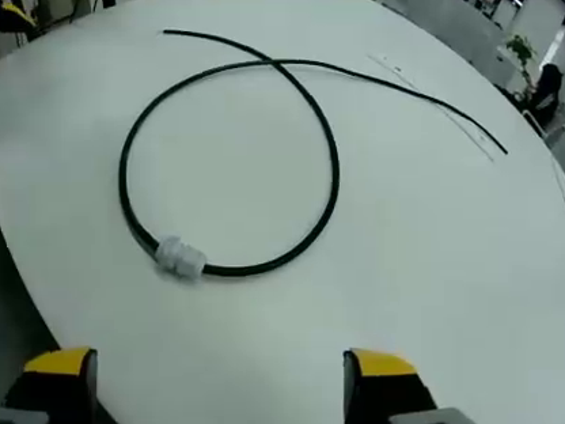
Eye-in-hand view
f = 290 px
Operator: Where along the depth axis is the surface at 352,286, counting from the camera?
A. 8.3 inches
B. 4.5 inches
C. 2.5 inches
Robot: A
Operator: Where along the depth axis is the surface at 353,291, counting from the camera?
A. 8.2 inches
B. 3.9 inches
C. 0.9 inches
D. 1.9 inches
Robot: A
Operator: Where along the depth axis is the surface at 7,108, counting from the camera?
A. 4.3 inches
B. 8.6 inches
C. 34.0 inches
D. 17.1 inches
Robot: B
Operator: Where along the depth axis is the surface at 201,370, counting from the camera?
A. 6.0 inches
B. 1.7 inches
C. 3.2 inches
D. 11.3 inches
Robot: A
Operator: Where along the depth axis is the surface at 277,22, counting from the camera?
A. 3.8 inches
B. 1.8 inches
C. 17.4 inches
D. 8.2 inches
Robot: C
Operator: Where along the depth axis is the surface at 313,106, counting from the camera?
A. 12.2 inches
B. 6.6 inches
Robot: A
